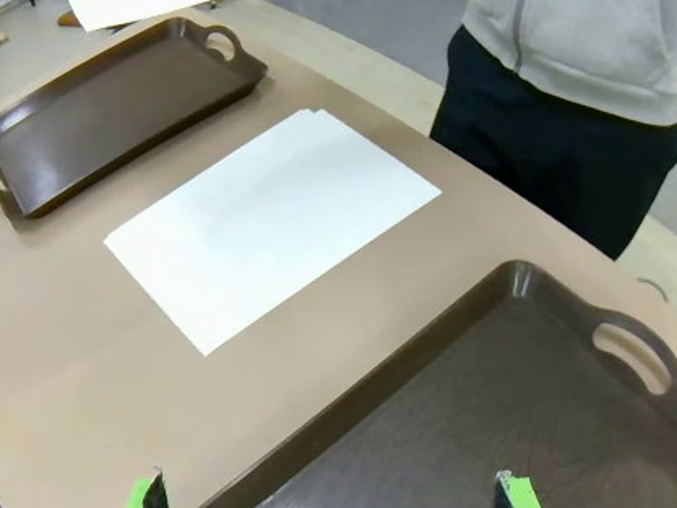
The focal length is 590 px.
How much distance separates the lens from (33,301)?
0.580m

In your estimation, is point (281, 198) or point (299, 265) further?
point (281, 198)

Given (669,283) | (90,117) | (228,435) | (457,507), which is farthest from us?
(669,283)

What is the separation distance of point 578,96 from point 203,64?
0.526 m

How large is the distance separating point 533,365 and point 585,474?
106mm

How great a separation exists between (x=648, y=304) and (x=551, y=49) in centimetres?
29.6

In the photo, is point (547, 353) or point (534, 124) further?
point (534, 124)

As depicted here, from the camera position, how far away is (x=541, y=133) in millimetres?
714

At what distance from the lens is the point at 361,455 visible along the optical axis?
0.440 metres

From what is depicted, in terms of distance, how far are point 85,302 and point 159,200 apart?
15.2cm

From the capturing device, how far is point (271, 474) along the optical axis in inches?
16.66

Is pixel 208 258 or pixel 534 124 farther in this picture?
pixel 534 124

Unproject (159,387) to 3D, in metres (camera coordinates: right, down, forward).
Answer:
(-0.161, 0.117, 0.500)

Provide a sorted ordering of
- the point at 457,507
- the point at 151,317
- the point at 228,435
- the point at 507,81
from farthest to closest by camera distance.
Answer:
the point at 507,81, the point at 151,317, the point at 228,435, the point at 457,507

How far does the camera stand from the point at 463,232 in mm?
585

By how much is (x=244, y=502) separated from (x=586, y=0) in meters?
0.569

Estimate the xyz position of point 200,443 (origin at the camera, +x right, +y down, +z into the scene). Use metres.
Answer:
(-0.116, 0.157, 0.462)

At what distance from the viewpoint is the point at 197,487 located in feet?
1.431

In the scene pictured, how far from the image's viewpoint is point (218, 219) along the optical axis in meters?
0.626

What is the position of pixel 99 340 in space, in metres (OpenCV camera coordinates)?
(-0.234, 0.081, 0.538)

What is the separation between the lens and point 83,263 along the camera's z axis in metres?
0.607

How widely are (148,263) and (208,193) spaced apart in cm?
11.1

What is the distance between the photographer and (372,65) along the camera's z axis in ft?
7.691
